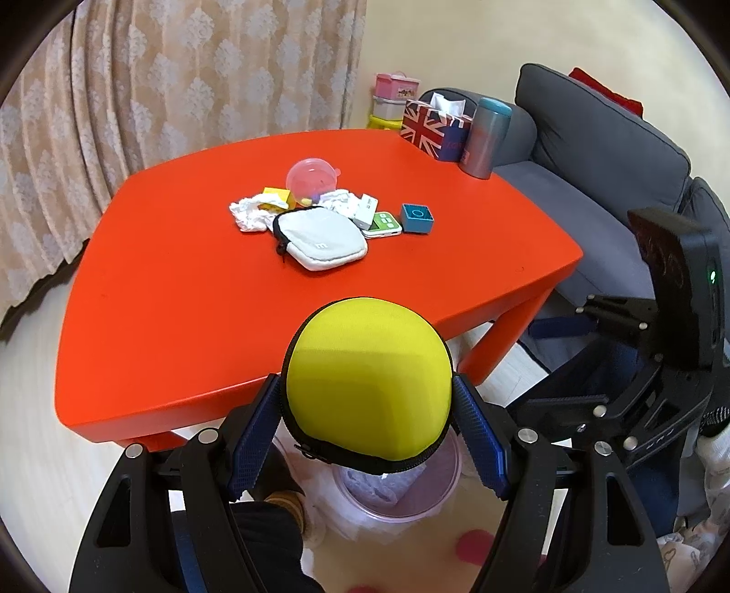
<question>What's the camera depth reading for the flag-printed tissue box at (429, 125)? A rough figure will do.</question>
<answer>About 46 centimeters.</answer>
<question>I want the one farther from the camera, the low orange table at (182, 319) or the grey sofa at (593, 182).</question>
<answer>The grey sofa lies farther out.</answer>
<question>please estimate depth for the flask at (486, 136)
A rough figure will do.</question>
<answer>Looks like 40 centimeters.</answer>
